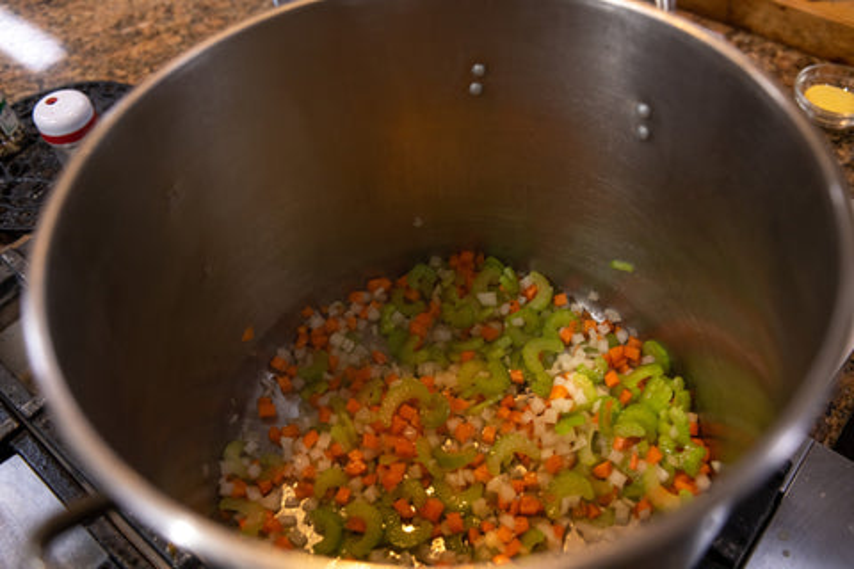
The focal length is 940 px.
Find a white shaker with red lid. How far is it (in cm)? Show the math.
Pixel: (64, 120)
Endpoints: (59, 159), (68, 89)
Size in the image = √((68 - 59)² + (159 - 89)²) = 71 px
True size ≈ 5.5 cm
Distance from the camera = focal length · true size / size in the image = 940 · 5.5 / 71 = 72.8 cm
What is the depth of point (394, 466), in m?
0.74
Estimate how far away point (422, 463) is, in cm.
74.0
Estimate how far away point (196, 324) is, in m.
0.72
